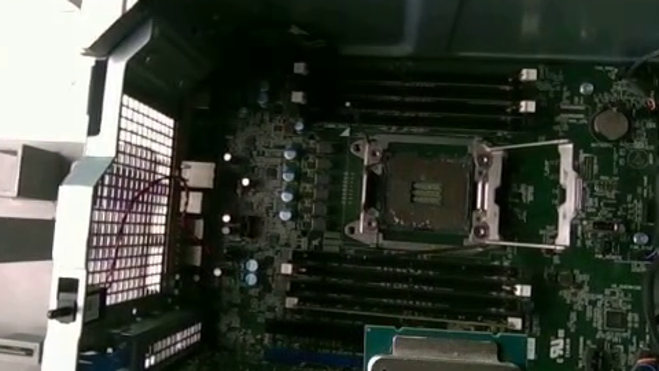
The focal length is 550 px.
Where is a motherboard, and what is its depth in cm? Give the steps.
Location: (455, 195)
Opposite edges: (202, 243), (652, 250)
Span in the image = √((652 − 202)² + (250 − 243)²) = 450 px
Physical span ≈ 28.3 cm
Distance = focal length × physical span / span in the image = 550 × 28.3 / 450 = 34.6 cm
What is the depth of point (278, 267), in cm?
36.3
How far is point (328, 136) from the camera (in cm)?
36.5
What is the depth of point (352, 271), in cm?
35.4
